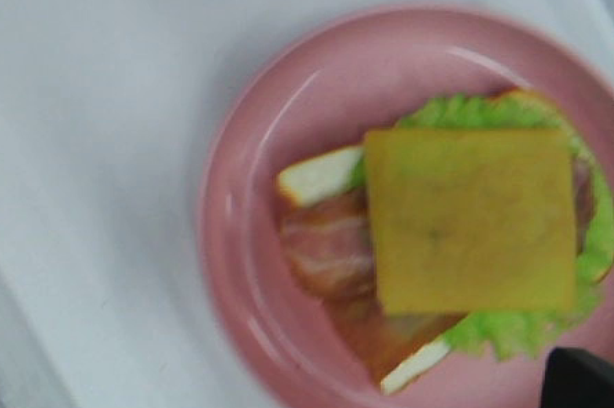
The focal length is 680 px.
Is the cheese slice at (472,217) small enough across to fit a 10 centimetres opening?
Yes
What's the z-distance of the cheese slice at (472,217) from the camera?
Roughly 28.6 centimetres.
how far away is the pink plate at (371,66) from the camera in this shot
Estimated at 31.3 centimetres.
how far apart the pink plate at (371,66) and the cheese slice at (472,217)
About 8.3 centimetres apart.
